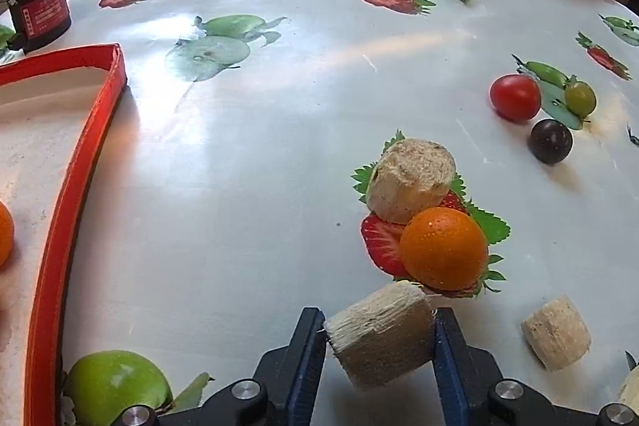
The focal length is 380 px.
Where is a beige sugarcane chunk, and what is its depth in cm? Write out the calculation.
Location: (380, 337)
Opposite edges: (338, 359), (432, 311)
Size in pixels = sqrt((432 - 338)^2 + (359 - 311)^2) = 106 px
Actual size: about 3.1 cm
Depth = focal length * actual size / size in pixels = 380 * 3.1 / 106 = 11.1 cm
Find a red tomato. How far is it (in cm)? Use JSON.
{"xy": [515, 97], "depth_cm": 21.8}
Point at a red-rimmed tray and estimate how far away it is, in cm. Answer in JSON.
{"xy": [84, 97], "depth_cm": 17.7}
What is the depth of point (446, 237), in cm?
13.9
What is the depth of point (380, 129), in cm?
20.4
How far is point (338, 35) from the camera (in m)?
0.255
